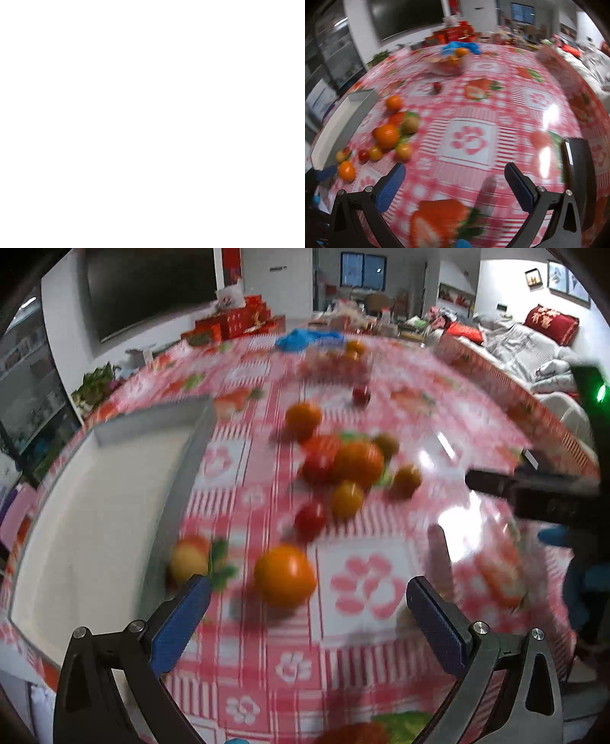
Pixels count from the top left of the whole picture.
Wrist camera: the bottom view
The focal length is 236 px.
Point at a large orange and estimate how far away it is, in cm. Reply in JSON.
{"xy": [285, 576], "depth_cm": 11.6}
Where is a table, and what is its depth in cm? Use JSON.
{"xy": [362, 630], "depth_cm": 12.8}
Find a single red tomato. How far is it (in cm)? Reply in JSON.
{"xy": [360, 394], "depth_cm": 26.2}
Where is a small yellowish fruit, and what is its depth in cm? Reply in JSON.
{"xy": [188, 558], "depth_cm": 13.3}
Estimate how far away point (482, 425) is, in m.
0.271
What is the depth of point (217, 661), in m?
0.115
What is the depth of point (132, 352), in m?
1.175
